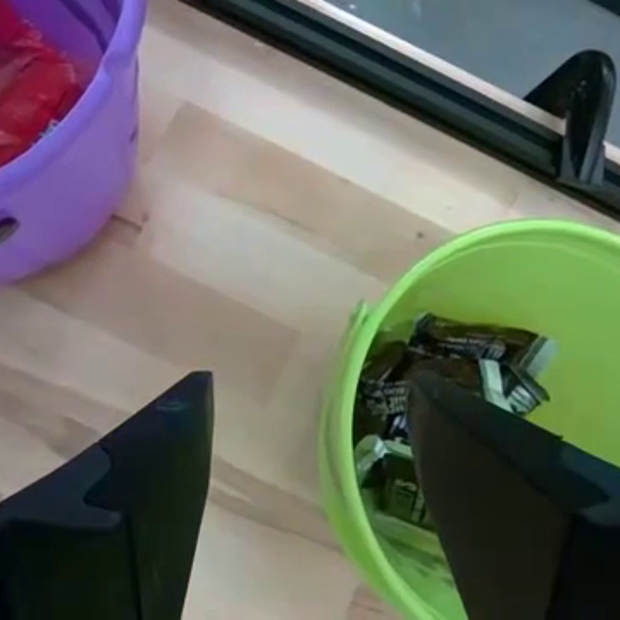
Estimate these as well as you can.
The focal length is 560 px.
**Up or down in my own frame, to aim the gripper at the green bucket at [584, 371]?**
It's down.

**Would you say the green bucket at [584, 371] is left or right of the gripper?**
I'm going with right.

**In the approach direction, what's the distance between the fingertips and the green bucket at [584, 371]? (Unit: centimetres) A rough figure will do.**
Looks like 13 centimetres.

